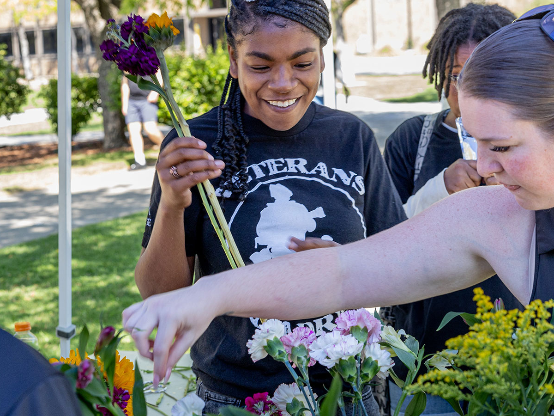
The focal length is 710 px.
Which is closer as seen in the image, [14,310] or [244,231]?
[244,231]

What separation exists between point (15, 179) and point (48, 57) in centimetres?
2410

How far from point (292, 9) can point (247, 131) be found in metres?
0.33

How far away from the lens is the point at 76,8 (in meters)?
18.6

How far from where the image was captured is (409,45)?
3755 centimetres

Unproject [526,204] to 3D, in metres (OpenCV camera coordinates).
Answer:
(0.48, -0.01, 1.39)

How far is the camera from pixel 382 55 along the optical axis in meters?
36.7

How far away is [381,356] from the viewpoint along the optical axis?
119 centimetres

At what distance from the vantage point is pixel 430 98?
17.3 meters

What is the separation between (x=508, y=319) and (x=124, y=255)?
17.3ft

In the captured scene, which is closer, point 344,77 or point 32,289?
point 32,289

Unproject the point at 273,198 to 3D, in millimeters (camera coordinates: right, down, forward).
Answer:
(-9, -25, 1765)

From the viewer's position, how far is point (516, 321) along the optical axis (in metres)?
1.07

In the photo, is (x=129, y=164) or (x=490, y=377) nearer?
(x=490, y=377)

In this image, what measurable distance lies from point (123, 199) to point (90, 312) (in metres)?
3.52

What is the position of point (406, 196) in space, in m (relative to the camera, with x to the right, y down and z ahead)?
(0.44, -0.04, 2.45)

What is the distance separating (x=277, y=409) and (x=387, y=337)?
24cm

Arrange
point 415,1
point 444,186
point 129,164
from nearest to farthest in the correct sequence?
1. point 444,186
2. point 129,164
3. point 415,1

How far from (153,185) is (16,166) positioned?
1000 centimetres

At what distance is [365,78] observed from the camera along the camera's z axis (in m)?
24.7

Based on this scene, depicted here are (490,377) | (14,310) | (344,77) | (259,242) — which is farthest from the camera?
(344,77)

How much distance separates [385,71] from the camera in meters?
27.1

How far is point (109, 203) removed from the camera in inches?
315
